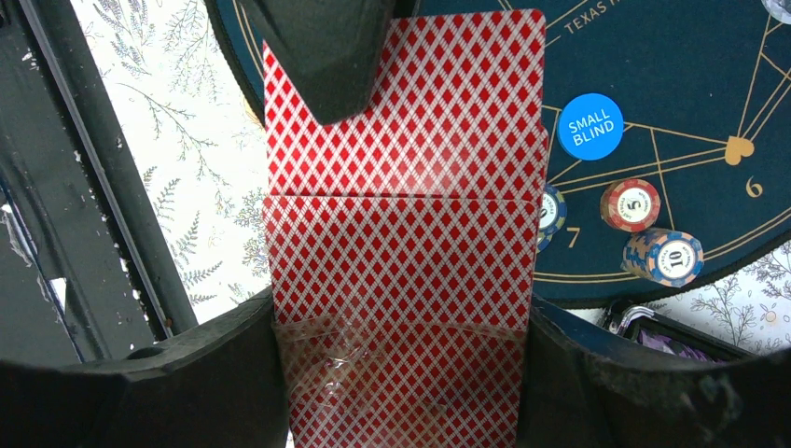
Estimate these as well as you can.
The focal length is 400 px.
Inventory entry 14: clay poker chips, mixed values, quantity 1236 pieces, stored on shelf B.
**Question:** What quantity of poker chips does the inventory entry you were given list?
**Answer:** 1236 pieces

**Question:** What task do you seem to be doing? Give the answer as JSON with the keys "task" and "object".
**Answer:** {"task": "handling cards at a poker table", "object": "red patterned playing cards"}

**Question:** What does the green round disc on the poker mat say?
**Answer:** The round disc is blue, not green, and it says "SMALL BLIND".

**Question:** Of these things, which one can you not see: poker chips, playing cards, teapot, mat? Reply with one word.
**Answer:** Teapot

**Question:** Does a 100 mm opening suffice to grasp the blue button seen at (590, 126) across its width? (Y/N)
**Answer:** Y.

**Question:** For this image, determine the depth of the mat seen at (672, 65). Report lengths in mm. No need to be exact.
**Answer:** Around 307 mm.

